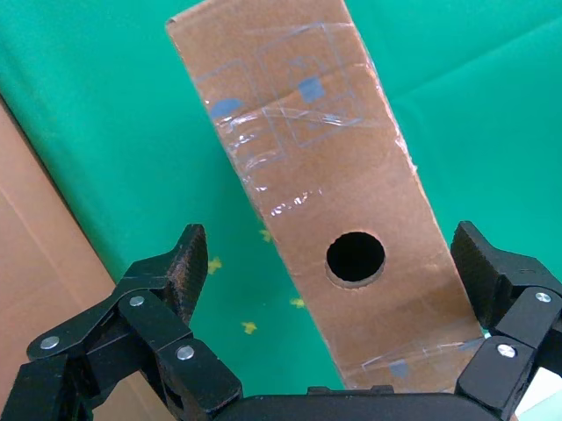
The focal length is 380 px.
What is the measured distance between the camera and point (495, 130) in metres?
0.319

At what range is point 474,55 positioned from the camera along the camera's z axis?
308mm

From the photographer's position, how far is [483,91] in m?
0.313

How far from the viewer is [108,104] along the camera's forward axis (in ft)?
1.017

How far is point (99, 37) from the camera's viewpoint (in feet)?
0.987

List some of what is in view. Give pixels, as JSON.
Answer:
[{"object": "box", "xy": [317, 149]}]

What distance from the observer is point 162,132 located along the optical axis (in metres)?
0.314
